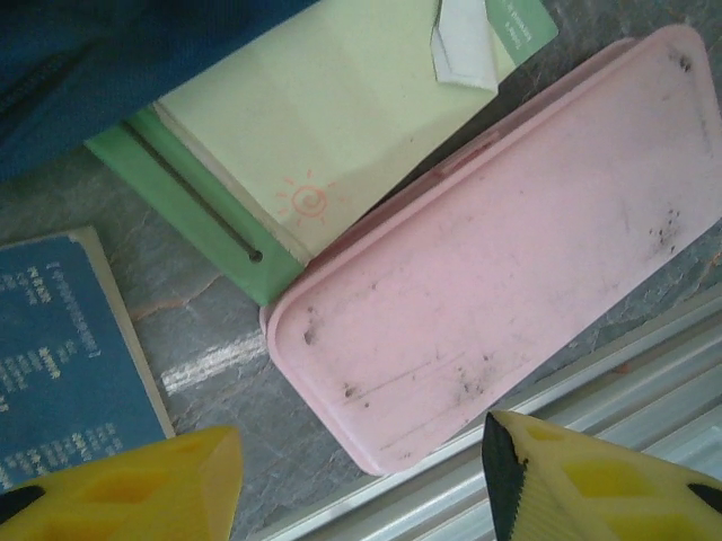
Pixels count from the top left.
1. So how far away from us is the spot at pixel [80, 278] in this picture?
About 135 millimetres.
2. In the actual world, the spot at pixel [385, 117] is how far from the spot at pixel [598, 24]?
Best guess: 111 millimetres.
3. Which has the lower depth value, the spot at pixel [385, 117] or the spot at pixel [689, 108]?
The spot at pixel [385, 117] is the nearer one.
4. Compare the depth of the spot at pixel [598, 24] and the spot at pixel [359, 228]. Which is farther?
My answer is the spot at pixel [598, 24].
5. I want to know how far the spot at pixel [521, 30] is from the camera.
155 millimetres or so.
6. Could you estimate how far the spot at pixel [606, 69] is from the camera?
The depth is 161 millimetres.
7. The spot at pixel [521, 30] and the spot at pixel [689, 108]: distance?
Close to 77 millimetres.
